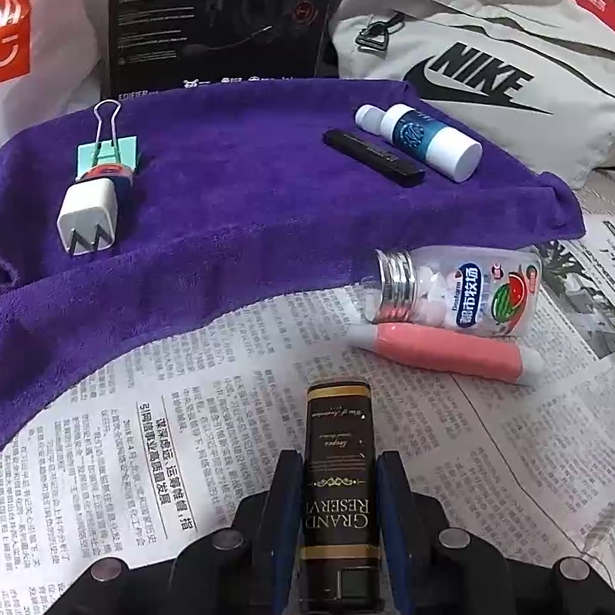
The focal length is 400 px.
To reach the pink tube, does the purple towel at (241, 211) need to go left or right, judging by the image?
right

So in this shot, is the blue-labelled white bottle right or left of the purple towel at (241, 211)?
right

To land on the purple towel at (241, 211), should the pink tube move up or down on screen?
up

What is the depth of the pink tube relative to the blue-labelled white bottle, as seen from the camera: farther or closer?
closer

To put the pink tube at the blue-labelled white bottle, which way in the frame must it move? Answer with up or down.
up

